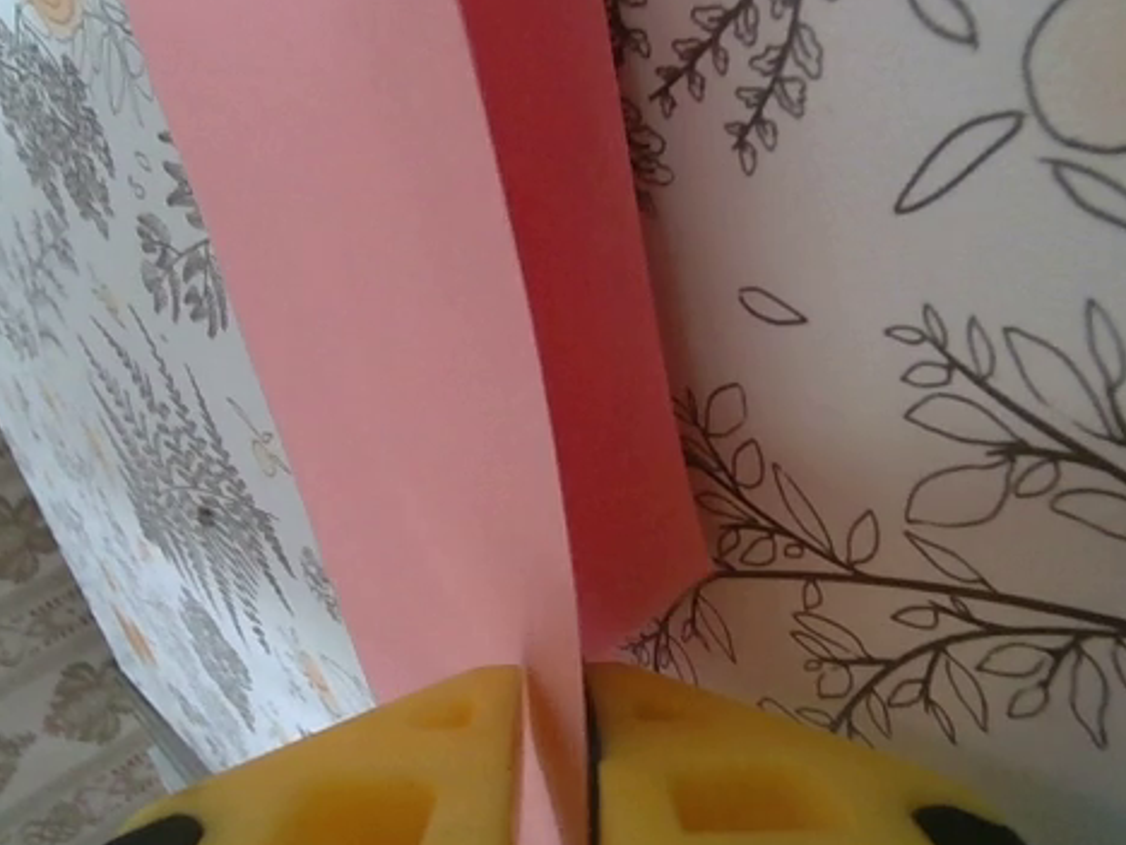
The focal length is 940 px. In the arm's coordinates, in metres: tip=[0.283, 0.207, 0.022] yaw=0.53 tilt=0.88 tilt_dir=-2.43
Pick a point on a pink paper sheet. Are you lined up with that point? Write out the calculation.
Pink paper sheet: at (455, 352)
Going straight down, the gripper lands at: (553, 704)
Error right in the picture ≈ -0.024 m
Error up in the picture ≈ 0.027 m
Picture right, in the arm's axes = (cos(yaw), sin(yaw)) = (cos(0.53), sin(0.53)) = (0.863, 0.506)
Picture up, in the arm's axes = (-sin(yaw), cos(yaw)) = (-0.506, 0.863)
Move = error right · picture right + error up · picture up = -0.024 · (0.863, 0.506) + 0.027 · (-0.506, 0.863) = (-0.034, 0.011) m
Target = tip + move = (0.283, 0.207) + (-0.034, 0.011) = (0.249, 0.218) m
Distance to move = √((-0.034)² + 0.011²) = 0.036 m
Lined up (within 0.02 m)? 0.036 ≥ 0.02, so no
